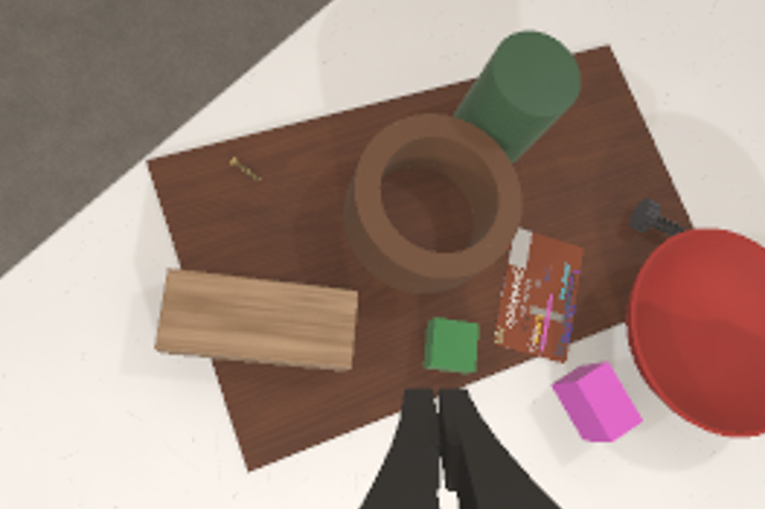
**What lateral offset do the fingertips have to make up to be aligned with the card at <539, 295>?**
Probably 9.6 centimeters to the right.

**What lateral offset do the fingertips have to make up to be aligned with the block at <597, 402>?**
Probably 12.2 centimeters to the right.

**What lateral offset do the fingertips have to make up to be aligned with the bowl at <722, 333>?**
Probably 23.4 centimeters to the right.

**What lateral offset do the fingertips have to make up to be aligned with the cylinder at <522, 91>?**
Probably 7.0 centimeters to the right.

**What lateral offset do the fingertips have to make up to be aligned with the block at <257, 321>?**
Probably 8.6 centimeters to the left.

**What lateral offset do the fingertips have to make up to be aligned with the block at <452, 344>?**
Probably 3.1 centimeters to the right.

